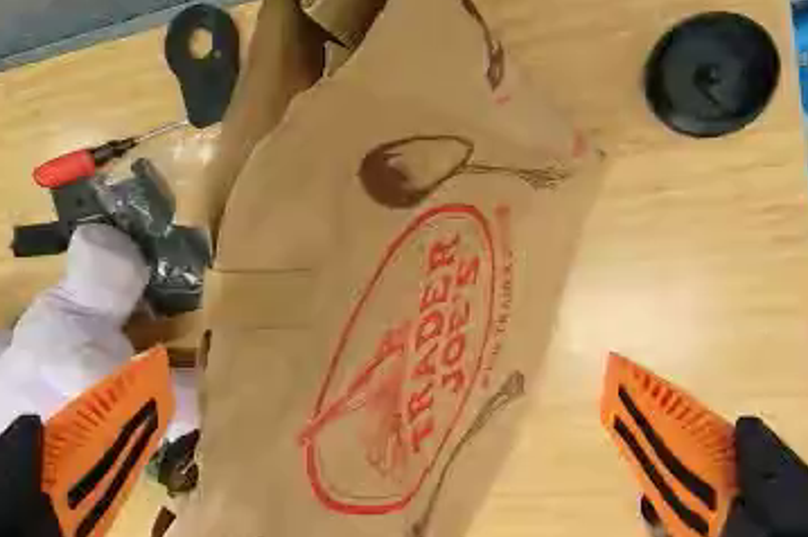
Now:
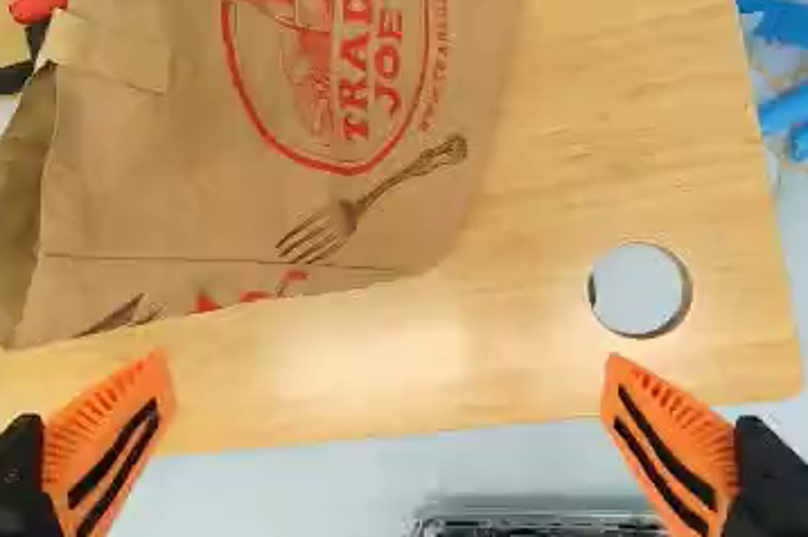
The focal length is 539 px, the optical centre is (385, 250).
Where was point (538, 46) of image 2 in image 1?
[598, 259]
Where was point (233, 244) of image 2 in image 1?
out of view
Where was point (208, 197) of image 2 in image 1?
out of view
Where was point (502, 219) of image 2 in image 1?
[554, 430]
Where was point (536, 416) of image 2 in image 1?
out of view
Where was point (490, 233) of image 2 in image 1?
[542, 441]
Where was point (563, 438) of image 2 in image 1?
hidden
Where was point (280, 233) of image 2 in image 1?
out of view
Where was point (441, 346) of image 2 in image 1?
out of view
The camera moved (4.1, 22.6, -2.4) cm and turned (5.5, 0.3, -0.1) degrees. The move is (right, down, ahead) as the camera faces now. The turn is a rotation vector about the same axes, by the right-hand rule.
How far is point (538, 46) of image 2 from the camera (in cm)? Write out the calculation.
In image 1: (598, 259)
Lens distortion: small
With the camera's turn undone = (598, 259) rotated by (-5.5, -0.3, 0.1) degrees = (596, 311)
Parallax in y = 311 − 46 = 265 px
Pixels from centre = 311 − 250 = 61 px
Depth = (focal length × move down − pixels from centre × move ahead) / parallax = (539 × 22.6 − 61 × (-2.4)) / 265 = (12181.4 − (-146.4)) / 265 = 12327.8 / 265 = 46.5 cm
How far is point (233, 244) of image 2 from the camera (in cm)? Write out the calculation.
In image 1: out of view, so can't triangulate
Estimated depth ≈ 27.4 cm
